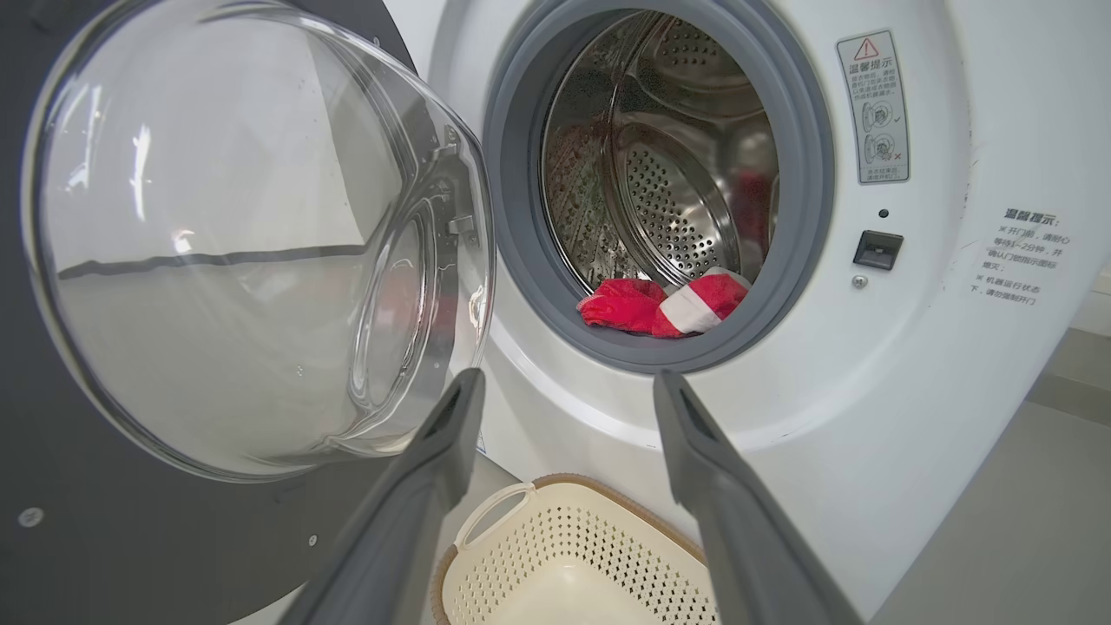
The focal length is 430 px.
**Question:** how long the grey sticker in real life
(Unit: mm) Roughly is fine.
**Answer:** Judging from the image, the grey sticker is about 81 mm long.

**Question:** how far between the grey sticker at 870,62 and the basket at 576,561
(Unit: mm) Roughly is fine.
**Answer:** The basket at 576,561 lies at a distance from the grey sticker at 870,62 of about 596 mm.

**Question:** distance camera the basket
(Unit: mm) Roughly is fine.
**Answer:** The basket sits 584 mm from the camera.

